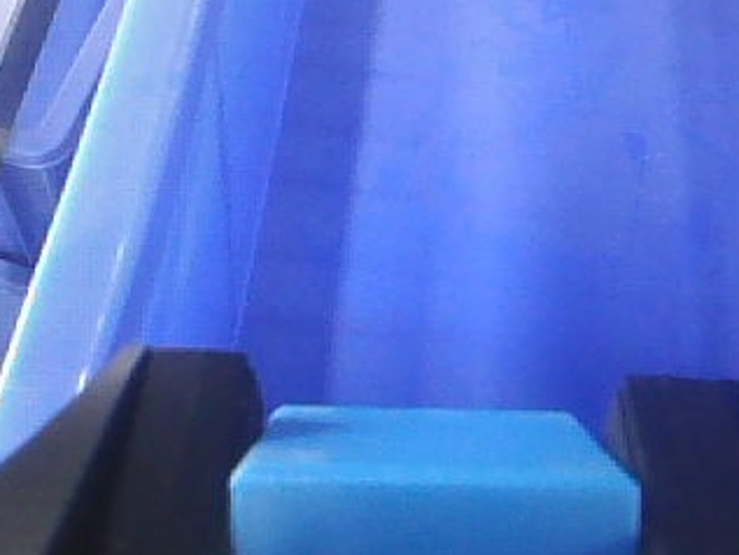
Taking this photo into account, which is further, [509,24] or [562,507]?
[509,24]

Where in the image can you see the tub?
(236, 87)

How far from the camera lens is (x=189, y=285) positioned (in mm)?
278

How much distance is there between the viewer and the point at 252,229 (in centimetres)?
40.5

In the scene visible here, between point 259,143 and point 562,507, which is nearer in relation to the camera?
point 562,507

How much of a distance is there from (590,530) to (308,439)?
27mm

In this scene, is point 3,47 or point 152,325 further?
point 3,47

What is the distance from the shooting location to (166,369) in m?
0.113

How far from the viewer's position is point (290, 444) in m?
0.106

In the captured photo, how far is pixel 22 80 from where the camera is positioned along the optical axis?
0.452 meters

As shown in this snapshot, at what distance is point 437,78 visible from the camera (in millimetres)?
478

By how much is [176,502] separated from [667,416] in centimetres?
4.4

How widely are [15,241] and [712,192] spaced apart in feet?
1.706

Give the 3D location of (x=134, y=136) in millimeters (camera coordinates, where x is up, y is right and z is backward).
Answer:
(29, -48, -234)

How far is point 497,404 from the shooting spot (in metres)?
0.395

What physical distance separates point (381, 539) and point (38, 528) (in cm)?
2.8

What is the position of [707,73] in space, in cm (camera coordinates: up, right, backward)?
(8.9, 14.8, -49.5)

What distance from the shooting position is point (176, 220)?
0.247 metres
